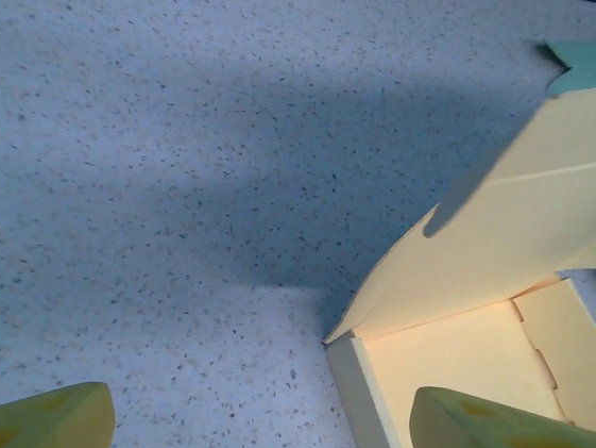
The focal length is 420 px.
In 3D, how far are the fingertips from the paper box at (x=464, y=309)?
21.8 cm
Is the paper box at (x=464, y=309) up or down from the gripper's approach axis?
down
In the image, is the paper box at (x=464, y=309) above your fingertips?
yes
